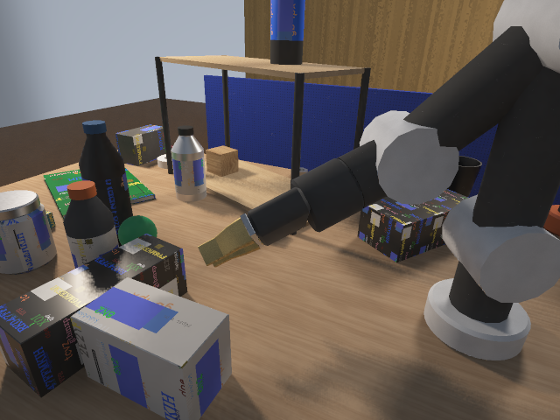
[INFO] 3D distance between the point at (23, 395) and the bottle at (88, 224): 18.1 cm
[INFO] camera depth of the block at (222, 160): 83.5 cm
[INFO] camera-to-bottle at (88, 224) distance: 43.0 cm
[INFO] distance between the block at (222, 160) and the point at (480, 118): 59.6 cm
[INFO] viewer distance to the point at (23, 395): 34.2 cm
